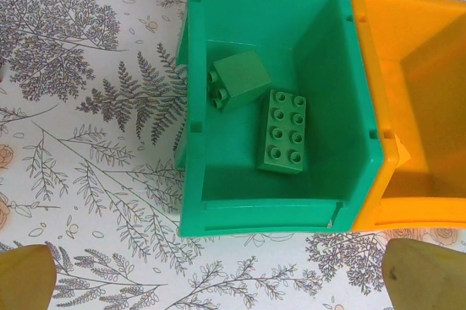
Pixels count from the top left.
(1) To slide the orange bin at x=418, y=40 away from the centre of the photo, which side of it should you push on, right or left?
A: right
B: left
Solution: B
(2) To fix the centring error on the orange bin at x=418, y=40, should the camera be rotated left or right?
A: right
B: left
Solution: A
